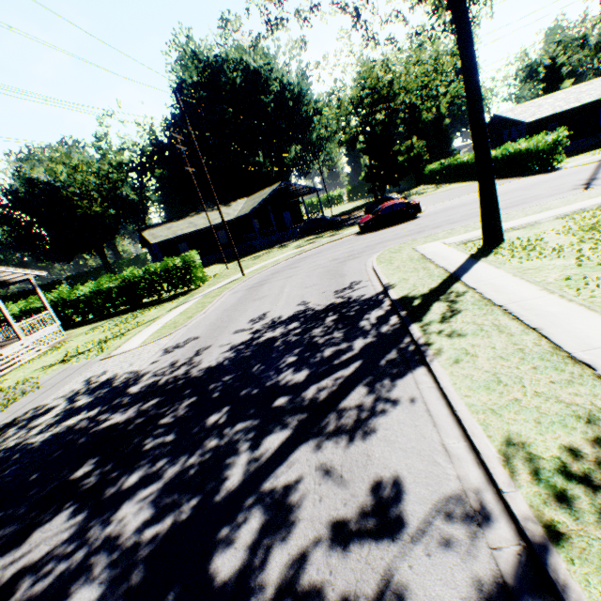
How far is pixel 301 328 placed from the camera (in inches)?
383

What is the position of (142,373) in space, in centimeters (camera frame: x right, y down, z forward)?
(-536, 246, 1017)

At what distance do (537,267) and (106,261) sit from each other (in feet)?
255

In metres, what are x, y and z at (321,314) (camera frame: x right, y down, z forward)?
(0.73, 0.47, 10.38)

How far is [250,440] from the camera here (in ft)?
18.1

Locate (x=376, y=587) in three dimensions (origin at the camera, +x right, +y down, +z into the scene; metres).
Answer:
(0.75, 2.86, 2.99)

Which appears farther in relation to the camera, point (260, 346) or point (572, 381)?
point (260, 346)

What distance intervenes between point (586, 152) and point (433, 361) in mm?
38000

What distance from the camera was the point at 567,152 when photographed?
33.1 metres

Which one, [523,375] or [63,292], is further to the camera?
[63,292]

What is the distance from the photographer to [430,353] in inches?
243

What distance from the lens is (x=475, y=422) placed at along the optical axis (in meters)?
4.31

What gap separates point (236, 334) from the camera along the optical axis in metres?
11.0

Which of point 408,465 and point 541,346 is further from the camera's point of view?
point 541,346

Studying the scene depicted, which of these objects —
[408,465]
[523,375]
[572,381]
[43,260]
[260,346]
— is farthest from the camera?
[43,260]

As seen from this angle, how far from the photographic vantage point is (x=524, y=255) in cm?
979

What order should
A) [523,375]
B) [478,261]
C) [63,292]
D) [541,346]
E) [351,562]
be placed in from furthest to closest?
[63,292] → [478,261] → [541,346] → [523,375] → [351,562]

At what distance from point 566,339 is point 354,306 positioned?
18.5ft

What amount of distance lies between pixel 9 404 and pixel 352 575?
46.4 feet

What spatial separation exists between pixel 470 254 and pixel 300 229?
25.4m

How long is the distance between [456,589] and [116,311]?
2793cm

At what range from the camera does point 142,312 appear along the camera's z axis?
20.8 meters

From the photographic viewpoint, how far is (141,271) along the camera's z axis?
23.3 meters
